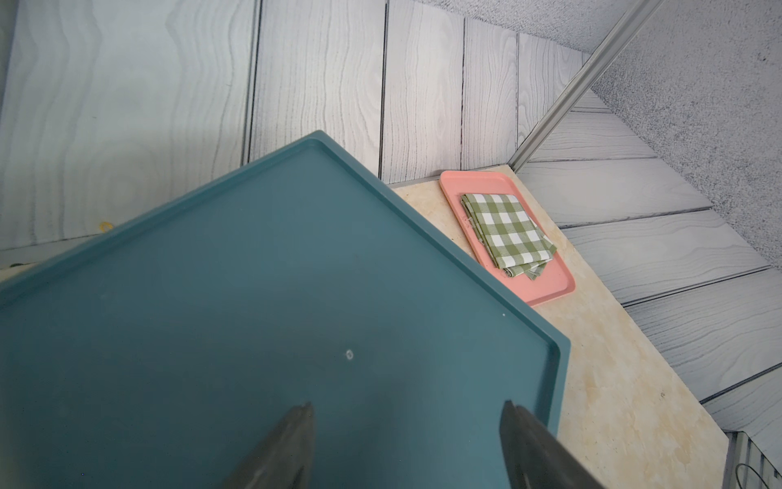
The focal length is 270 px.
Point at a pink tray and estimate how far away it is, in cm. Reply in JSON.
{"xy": [555, 282], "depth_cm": 54.4}
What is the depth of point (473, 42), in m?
0.407
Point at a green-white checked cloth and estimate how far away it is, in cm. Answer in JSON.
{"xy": [519, 248], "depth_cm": 53.0}
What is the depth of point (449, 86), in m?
0.442
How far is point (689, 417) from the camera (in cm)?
51.0
